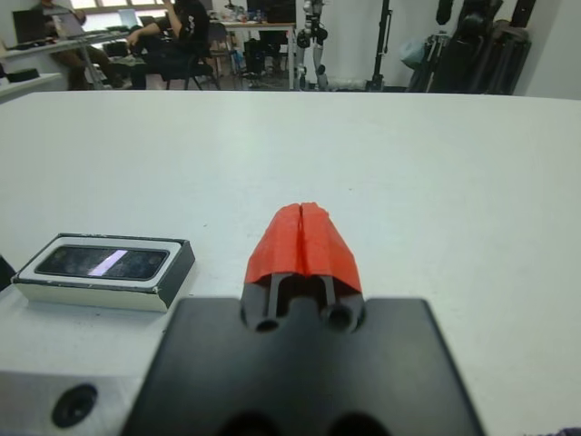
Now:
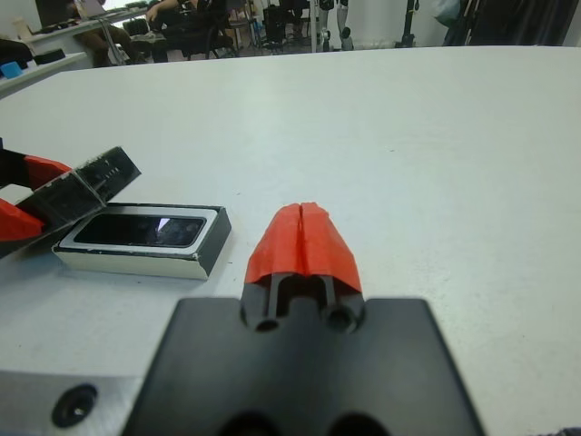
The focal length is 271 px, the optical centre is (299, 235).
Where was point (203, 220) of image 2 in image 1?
[167, 253]
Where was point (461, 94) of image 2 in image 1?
[414, 138]
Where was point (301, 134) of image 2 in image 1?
[269, 169]
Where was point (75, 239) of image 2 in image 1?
[35, 270]
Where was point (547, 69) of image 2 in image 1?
[491, 117]
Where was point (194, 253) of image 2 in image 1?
[155, 287]
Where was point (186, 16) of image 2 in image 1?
[167, 43]
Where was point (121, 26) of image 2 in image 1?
[100, 47]
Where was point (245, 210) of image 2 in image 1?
[210, 242]
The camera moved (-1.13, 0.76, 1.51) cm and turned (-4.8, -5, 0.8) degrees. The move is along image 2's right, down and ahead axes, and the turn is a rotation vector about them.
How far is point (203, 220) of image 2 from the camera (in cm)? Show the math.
Match in image 1: (167, 253)
Lens distortion: small
With the camera's turn undone = (167, 253) rotated by (4.8, 5, -0.8) degrees = (195, 232)
Disparity in y = 232 - 220 = 12 px
Pixels from centre = 232 - 235 = -3 px
Depth = (focal length * move down - pixels from centre * move ahead) / disparity = (271 * 0.76 - (-3) * 1.51) / 12 = (205.96 - (-4.53)) / 12 = 210.49 / 12 = 17.5 cm
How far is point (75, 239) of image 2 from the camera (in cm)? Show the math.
Match in image 1: (35, 270)
Lens distortion: small
With the camera's turn undone = (35, 270) rotated by (4.8, 5, -0.8) degrees = (80, 249)
Disparity in y = 249 - 239 = 10 px
Pixels from centre = 249 - 235 = 14 px
Depth = (focal length * move down - pixels from centre * move ahead) / disparity = (271 * 0.76 - 14 * 1.51) / 10 = (205.96 - 21.14) / 10 = 184.82 / 10 = 18.5 cm
